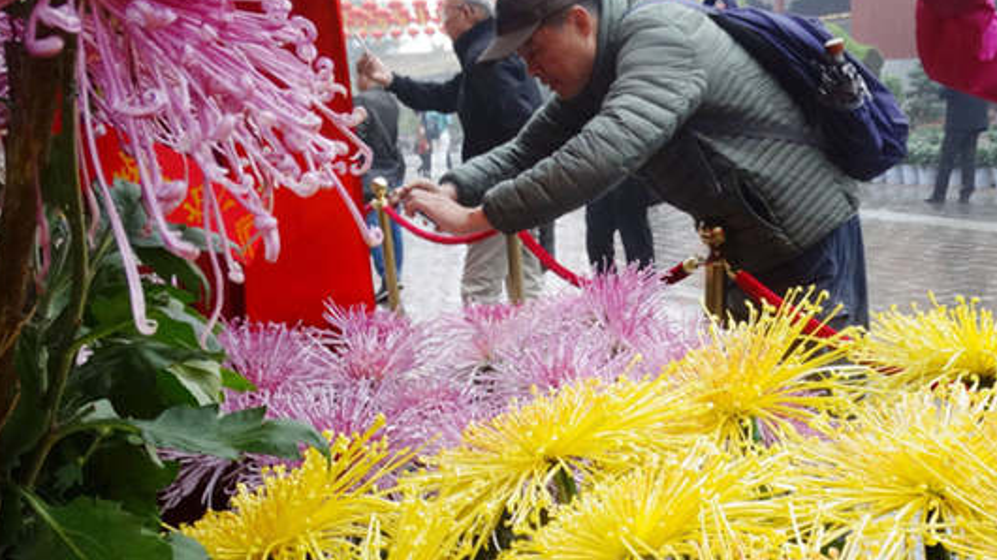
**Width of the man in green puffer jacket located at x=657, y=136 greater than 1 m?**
no

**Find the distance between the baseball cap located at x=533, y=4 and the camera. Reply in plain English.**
Somewhere near 1.8 m.

